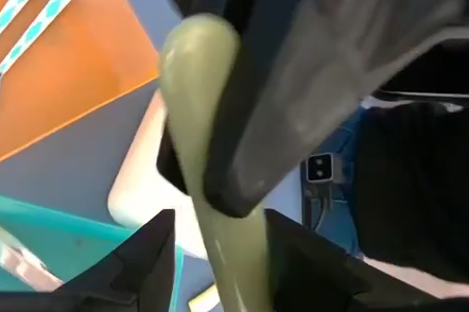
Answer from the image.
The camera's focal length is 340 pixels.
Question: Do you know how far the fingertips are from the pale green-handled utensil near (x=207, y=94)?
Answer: 5 centimetres.

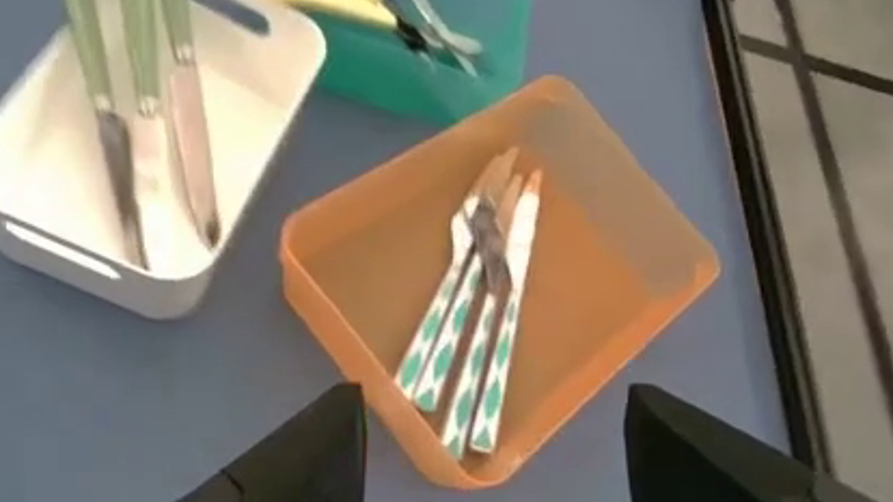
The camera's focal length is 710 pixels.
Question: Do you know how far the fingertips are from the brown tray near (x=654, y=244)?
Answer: 43 centimetres.

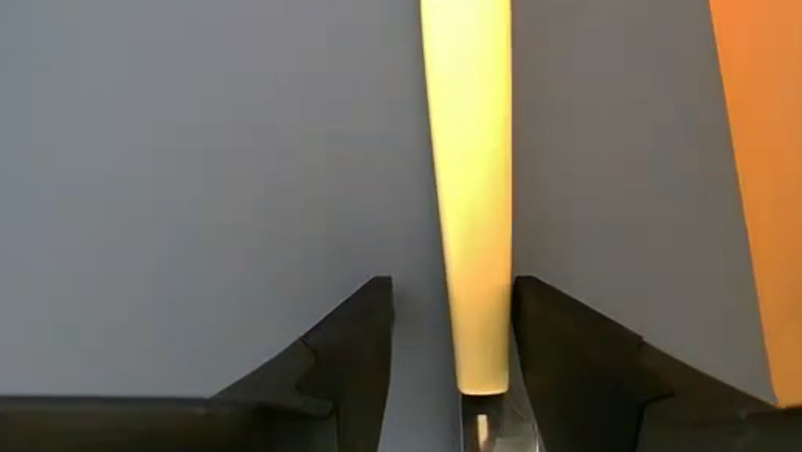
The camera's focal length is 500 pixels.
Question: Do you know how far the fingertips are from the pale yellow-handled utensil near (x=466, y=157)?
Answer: 3 centimetres.

